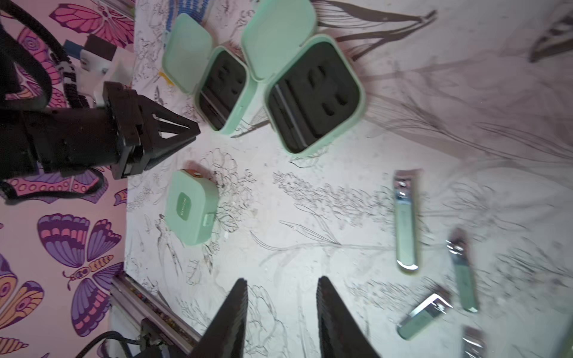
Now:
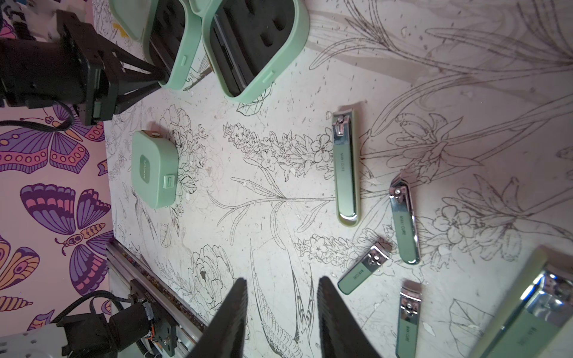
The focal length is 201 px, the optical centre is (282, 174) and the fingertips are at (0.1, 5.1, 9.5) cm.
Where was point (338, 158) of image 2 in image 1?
[399, 214]
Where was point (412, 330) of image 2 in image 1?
out of view
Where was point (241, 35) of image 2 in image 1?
[301, 102]
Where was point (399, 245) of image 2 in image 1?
[460, 294]
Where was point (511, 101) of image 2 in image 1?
[548, 184]
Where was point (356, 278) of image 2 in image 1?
[417, 324]
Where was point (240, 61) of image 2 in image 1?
[301, 123]
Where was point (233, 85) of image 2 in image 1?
[291, 142]
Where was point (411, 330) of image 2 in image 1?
out of view
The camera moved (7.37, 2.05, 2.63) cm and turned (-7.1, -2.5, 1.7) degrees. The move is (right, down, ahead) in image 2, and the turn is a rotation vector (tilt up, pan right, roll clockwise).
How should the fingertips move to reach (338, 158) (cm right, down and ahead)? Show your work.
Match in image 1: (399, 214)
Lens distortion: small
Without the rotation = (399, 214) rotated by (7.1, 2.5, -1.7) degrees = (410, 186)
Shift in x = 410 − 338 = 72 px
Pixels from centre = 410 − 282 = 128 px
Depth = (focal length × move right − pixels from centre × move ahead) ÷ shift = (201 × 7.37 − 128 × 2.63) ÷ 72 = (1481.37 − 336.64) ÷ 72 = 1144.73 ÷ 72 = 15.9 cm
Right of the camera = (x − centre x) × depth ÷ focal length = (338 − 282) × 15.9 ÷ 201 = 4.4 cm
Down from the camera = (y − centre y) × depth ÷ focal length = (158 − 174) × 15.9 ÷ 201 = -1.3 cm
Offset = (right, down, depth) − fingertips = (4.4, -1.3, 15.9) − (0.1, 5.1, 9.5) = (4.3, -6.4, 6.4) cm
Is that point where the fingertips would close? no
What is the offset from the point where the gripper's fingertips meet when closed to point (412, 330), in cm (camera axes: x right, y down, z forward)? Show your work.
Match in image 1: out of view, so can't triangulate
Estimated depth ≈ 14.0 cm
Right of the camera ≈ 9.1 cm
Down from the camera ≈ 10.1 cm
Offset = (right, down, depth) − fingertips = (9.1, 10.1, 14.0) − (0.1, 5.1, 9.5) = (9.0, 5.0, 4.5) cm
Is that point where the fingertips would close? no
